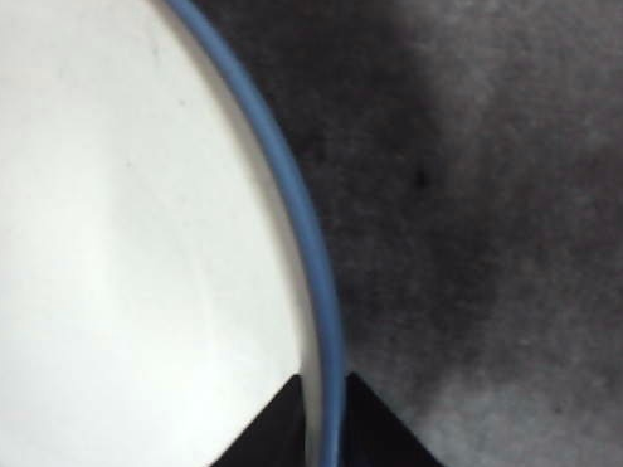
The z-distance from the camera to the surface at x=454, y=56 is 4 inches.
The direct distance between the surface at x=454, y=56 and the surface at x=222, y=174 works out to 2 inches.
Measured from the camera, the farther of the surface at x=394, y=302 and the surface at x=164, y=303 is the surface at x=164, y=303.
